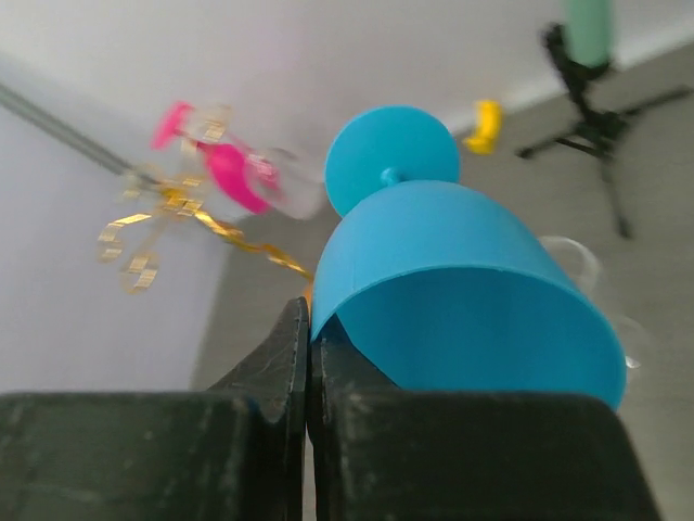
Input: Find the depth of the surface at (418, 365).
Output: Roughly 6.1 inches.
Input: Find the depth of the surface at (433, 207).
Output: Roughly 5.0 inches.
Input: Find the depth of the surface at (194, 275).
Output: Roughly 41.6 inches.
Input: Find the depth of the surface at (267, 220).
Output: Roughly 39.1 inches.
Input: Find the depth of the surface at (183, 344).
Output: Roughly 38.4 inches.
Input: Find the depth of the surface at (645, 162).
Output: Roughly 21.2 inches.
